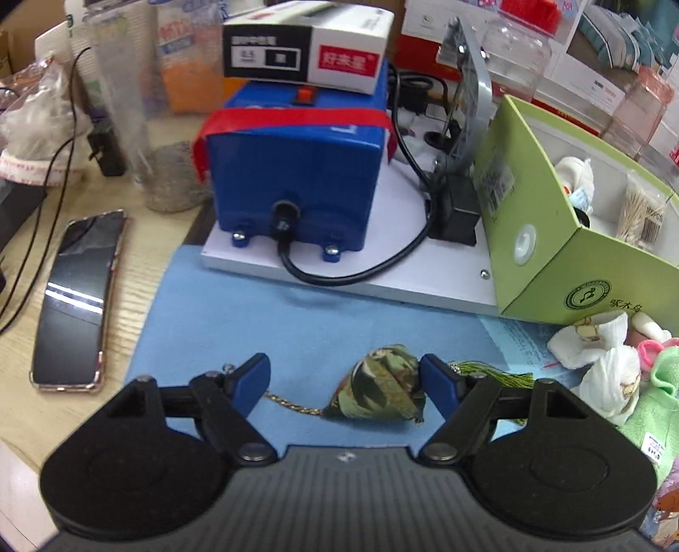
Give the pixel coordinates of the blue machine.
(297, 179)
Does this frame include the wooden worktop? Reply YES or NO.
YES.
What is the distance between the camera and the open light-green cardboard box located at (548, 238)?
14.4 cm.
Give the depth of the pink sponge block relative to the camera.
Can't see any pink sponge block.
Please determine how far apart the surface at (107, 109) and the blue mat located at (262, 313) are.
18.8 cm.
